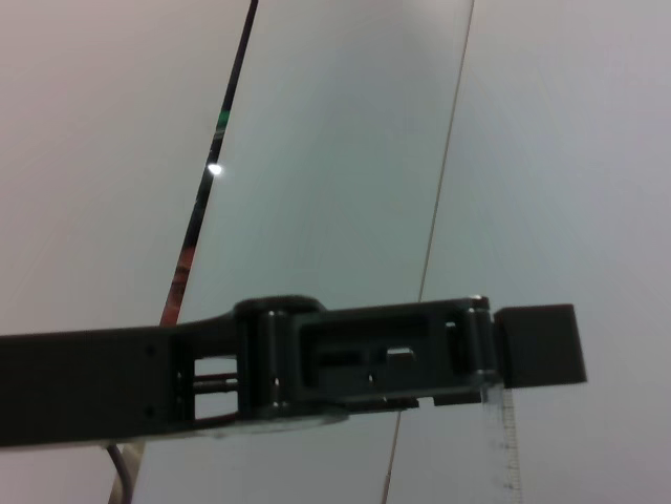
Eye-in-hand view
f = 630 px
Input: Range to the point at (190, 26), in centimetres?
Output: 85.4 centimetres
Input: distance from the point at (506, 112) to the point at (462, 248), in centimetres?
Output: 12.3 centimetres
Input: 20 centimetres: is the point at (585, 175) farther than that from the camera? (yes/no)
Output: Yes
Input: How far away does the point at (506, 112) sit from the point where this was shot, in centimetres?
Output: 55.0 centimetres
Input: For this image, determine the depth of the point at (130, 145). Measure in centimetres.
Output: 79.8 centimetres
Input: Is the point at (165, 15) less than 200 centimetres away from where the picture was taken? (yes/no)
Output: Yes
